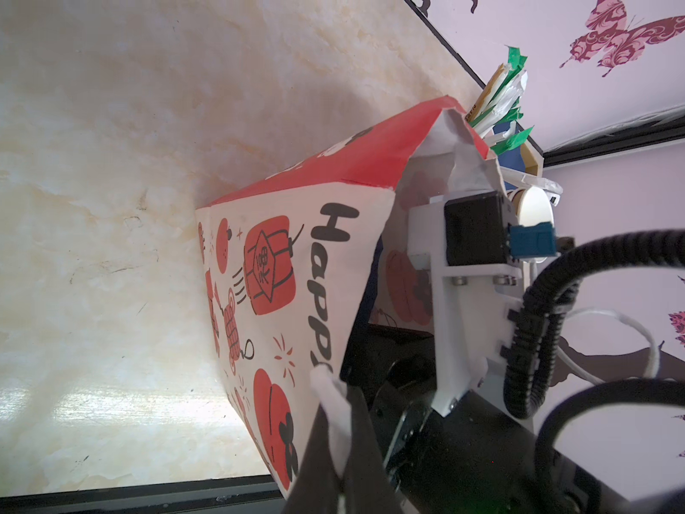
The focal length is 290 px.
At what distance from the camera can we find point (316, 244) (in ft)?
0.349

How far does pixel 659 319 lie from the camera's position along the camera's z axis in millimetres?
609

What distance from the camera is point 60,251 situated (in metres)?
0.244

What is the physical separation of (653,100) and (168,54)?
0.944 metres

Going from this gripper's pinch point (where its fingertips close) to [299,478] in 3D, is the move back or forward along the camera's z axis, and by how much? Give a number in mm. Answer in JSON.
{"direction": "back", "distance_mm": 34}

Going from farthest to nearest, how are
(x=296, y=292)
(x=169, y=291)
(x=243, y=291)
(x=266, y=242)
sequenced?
(x=169, y=291) > (x=243, y=291) > (x=266, y=242) > (x=296, y=292)

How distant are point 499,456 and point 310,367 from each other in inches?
3.15

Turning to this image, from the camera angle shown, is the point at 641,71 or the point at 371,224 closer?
the point at 371,224

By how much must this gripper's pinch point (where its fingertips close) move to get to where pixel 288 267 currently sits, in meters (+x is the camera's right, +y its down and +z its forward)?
(-0.021, -0.043, 0.023)

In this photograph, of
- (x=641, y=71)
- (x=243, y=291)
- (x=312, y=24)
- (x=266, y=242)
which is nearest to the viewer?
(x=266, y=242)

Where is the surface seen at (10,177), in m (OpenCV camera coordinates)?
(-0.270, -0.061, 0.226)

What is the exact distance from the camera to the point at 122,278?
26.9cm

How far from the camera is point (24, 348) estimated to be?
9.20 inches

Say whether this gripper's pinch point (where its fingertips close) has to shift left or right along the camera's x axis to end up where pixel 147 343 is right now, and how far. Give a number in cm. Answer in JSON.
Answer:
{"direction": "left", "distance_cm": 19.0}

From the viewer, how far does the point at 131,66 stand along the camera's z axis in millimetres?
269

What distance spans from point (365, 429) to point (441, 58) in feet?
2.112

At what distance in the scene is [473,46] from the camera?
1.945 ft

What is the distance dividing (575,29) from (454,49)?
210 millimetres

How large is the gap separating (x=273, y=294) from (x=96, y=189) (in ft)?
0.798

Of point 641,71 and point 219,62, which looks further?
point 641,71

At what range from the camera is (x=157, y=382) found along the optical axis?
0.943 feet

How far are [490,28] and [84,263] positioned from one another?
2.411 feet

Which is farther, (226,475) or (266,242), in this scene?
(226,475)

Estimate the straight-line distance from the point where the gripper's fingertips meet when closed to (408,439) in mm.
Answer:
41

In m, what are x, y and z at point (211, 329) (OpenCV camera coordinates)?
(-0.143, 0.073, 0.314)

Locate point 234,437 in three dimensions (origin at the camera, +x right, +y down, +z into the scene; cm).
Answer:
(-12.3, 19.1, 33.1)

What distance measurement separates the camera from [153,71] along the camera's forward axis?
0.279m
